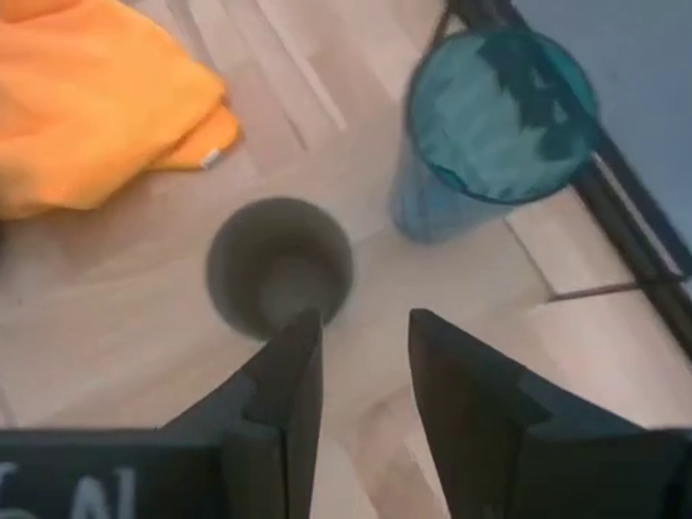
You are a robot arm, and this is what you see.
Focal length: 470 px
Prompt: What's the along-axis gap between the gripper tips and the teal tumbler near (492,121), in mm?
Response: 196 mm ahead.

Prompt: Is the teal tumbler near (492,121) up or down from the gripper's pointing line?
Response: You'd move up.

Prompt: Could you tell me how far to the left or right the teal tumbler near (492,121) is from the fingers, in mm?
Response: Best guess: 95 mm to the right.

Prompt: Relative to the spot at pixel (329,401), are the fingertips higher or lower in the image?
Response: The fingertips are higher in the image.

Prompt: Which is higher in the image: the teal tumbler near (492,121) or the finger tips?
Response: In the image, the teal tumbler near (492,121) appears higher than the finger tips.

